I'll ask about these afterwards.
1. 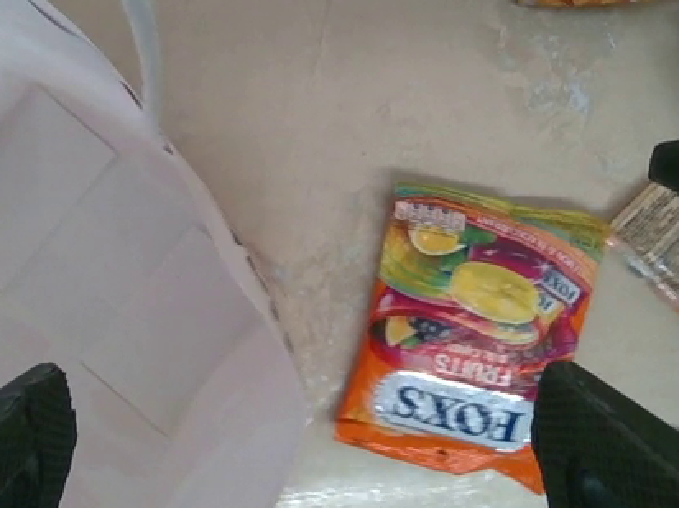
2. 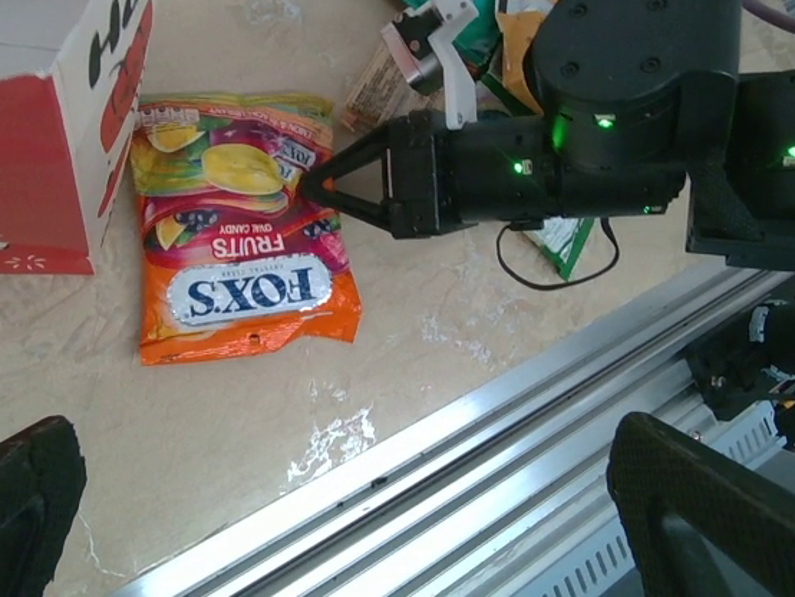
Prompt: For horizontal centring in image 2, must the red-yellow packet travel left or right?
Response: right

